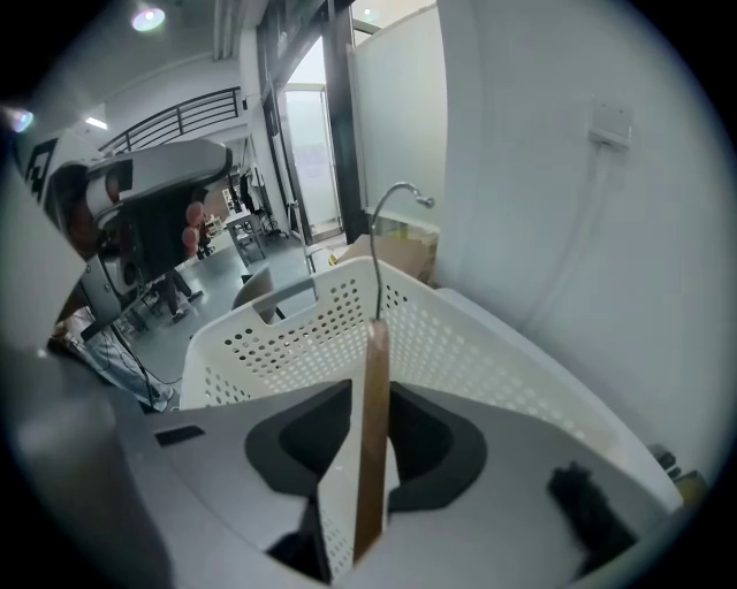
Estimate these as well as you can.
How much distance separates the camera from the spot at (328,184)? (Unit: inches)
98.0 in.

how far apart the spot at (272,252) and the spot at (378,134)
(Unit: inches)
100.5 in.

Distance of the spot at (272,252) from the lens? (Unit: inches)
106.9 in.

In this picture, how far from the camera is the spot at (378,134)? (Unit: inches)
33.8 in.

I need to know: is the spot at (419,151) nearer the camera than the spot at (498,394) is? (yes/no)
No.

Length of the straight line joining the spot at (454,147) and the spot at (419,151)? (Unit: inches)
21.5 in.

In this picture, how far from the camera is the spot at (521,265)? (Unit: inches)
14.1 in.

